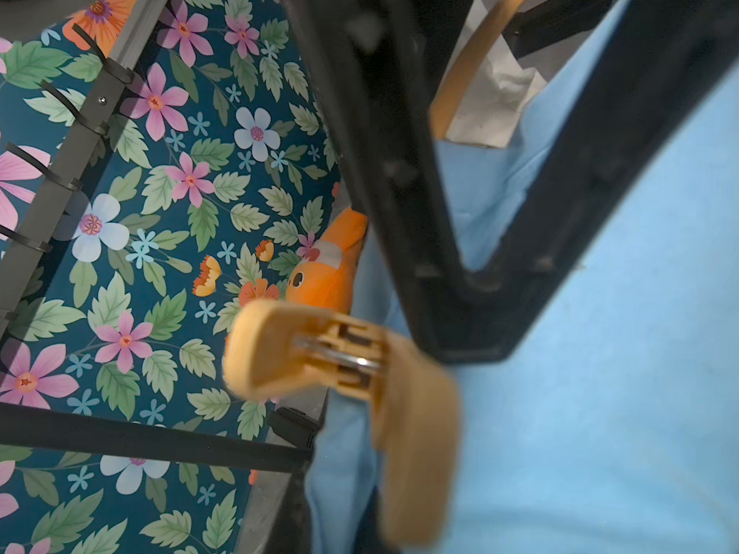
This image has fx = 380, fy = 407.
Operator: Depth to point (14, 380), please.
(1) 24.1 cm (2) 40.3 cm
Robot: 2
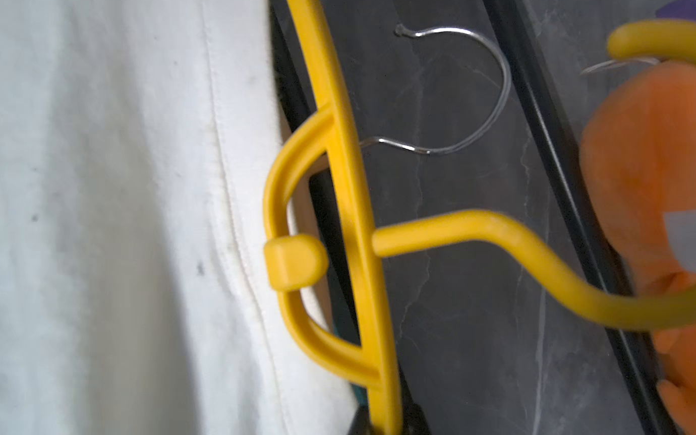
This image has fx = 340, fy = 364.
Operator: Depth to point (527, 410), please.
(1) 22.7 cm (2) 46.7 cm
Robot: 1
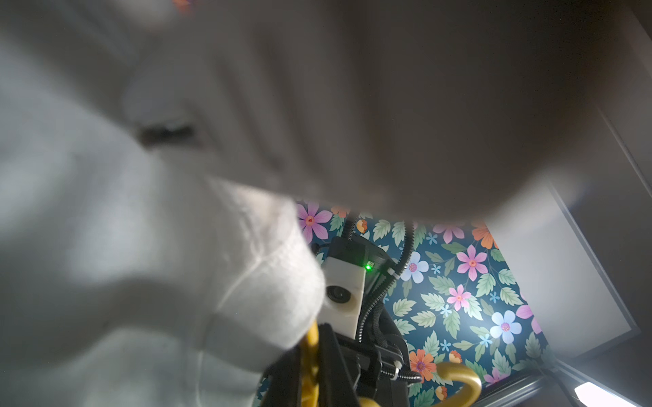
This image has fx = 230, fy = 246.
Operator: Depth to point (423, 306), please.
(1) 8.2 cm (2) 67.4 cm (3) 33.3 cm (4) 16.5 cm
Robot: 2
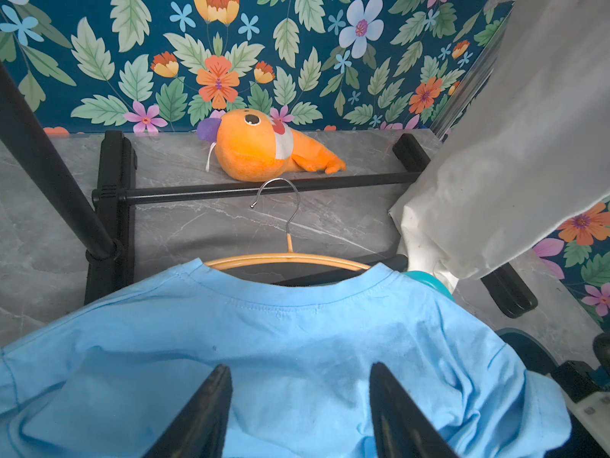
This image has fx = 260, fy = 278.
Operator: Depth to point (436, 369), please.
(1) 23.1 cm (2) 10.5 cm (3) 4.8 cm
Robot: 1
